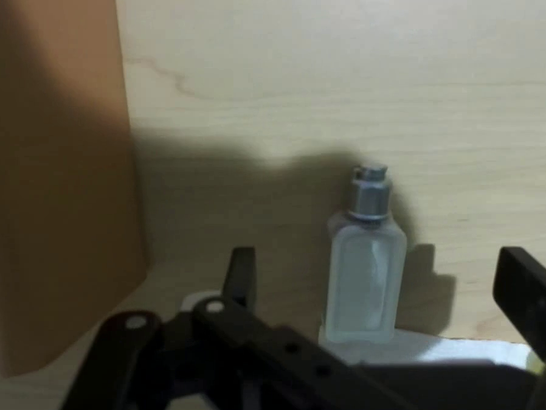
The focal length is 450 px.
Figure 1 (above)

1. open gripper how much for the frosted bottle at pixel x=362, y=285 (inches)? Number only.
1.2
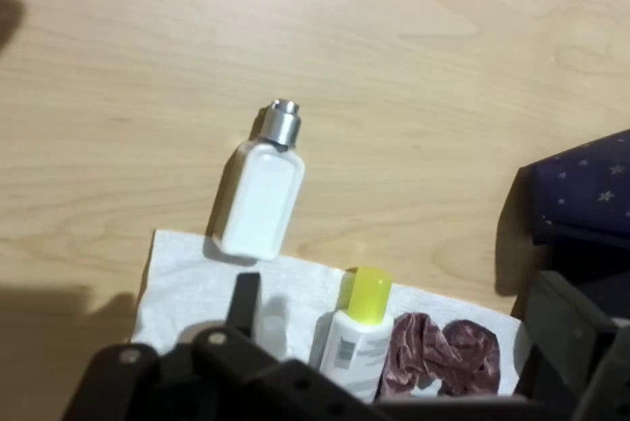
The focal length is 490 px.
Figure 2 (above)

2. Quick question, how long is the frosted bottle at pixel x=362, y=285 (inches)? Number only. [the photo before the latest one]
3.0
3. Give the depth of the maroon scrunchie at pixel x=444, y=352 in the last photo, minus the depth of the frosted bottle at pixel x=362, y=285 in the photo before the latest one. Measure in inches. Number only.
5.0
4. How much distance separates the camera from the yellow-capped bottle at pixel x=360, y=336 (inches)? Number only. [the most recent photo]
11.2
